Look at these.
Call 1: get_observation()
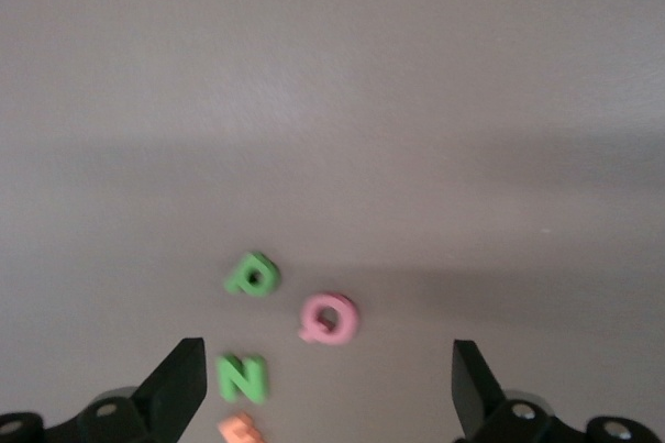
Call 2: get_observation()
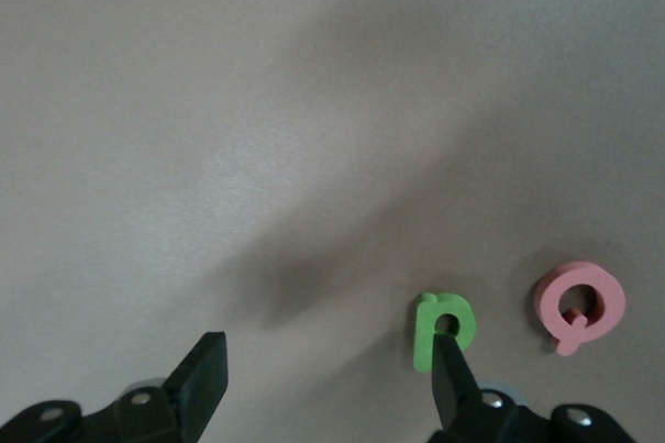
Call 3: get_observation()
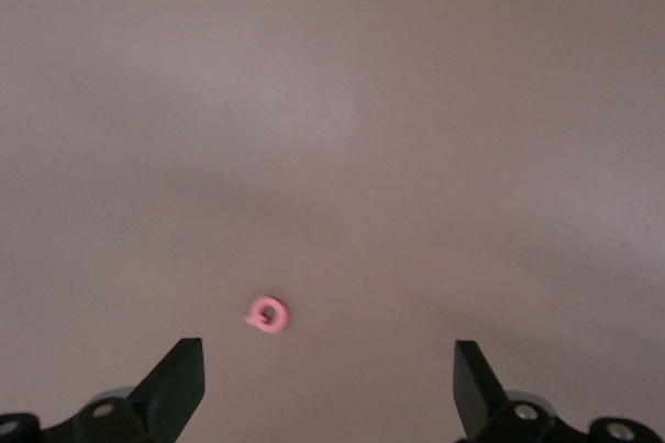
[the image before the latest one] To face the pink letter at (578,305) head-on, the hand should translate 103 mm right and 19 mm up.
